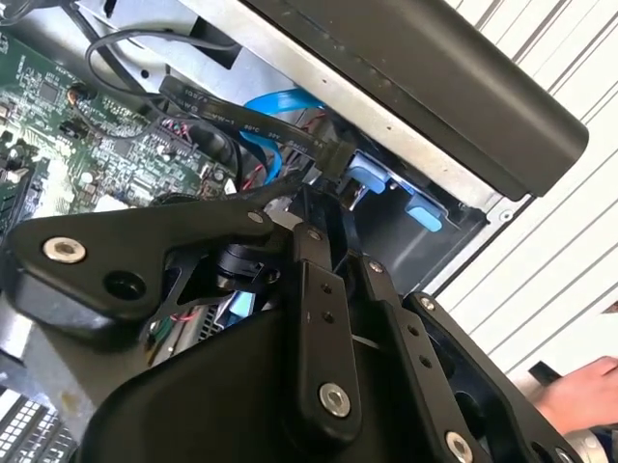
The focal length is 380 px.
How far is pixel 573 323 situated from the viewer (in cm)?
39.5

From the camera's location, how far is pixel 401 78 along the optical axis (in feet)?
0.424

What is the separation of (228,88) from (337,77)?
0.086 metres

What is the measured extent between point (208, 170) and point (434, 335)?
0.754ft

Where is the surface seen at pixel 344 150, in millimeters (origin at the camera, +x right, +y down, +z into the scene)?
(12, -26, 128)

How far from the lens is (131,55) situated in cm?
27.0

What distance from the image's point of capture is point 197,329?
268 mm

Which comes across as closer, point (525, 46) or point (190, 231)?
point (190, 231)

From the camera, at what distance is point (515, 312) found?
0.386 meters

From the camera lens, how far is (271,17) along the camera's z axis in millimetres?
121

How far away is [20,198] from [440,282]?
32.0cm

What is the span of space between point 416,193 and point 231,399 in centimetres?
12.5

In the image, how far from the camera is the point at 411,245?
208 millimetres

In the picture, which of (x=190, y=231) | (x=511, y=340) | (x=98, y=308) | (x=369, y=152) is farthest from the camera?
(x=511, y=340)

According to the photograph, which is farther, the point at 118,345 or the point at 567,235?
the point at 567,235

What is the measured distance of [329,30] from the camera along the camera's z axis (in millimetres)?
123

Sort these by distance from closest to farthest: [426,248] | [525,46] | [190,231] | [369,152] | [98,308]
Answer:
[98,308]
[190,231]
[369,152]
[426,248]
[525,46]

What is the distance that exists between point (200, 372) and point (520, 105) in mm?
138

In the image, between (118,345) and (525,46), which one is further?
(525,46)

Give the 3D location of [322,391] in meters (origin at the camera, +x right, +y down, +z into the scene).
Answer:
(0.002, 0.028, 0.066)

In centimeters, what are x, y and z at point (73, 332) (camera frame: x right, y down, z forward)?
(-4.0, 1.8, 6.5)

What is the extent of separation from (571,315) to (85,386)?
45.4cm

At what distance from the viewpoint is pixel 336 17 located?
0.121 meters
